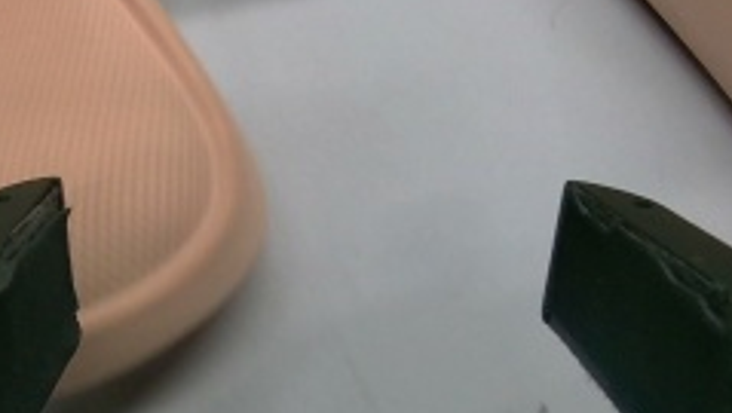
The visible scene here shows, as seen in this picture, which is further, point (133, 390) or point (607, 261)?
point (133, 390)

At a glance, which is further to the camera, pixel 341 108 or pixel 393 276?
pixel 341 108

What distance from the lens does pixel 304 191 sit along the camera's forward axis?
0.169m

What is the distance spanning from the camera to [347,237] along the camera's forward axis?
0.165 metres

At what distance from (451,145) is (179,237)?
86mm

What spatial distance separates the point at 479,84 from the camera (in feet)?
0.653

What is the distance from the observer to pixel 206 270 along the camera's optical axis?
0.126 meters

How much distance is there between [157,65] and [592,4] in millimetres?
144

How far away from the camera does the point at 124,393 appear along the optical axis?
0.441 ft

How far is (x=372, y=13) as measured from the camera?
208mm

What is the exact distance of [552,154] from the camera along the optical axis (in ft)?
0.622

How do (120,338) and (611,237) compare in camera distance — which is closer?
(611,237)

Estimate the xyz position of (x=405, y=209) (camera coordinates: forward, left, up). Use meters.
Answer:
(0.172, -0.009, -0.001)

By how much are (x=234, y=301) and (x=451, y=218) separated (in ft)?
0.194

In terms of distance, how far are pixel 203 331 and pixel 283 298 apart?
0.020 metres

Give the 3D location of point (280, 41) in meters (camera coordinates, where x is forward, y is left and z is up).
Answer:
(0.196, 0.026, 0.049)

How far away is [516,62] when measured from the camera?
206 mm

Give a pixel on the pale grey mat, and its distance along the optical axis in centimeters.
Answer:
(415, 243), 16.7 centimeters
